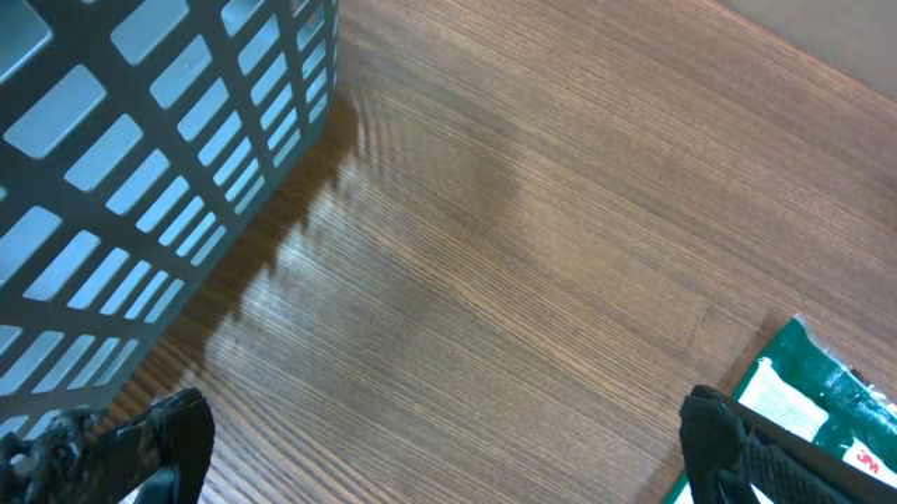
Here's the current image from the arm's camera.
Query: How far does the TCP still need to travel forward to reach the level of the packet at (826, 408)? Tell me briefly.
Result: 16.1 centimetres in the pointing direction.
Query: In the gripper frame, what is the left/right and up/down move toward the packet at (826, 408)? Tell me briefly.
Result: Shift 25.9 centimetres right and 16.0 centimetres down.
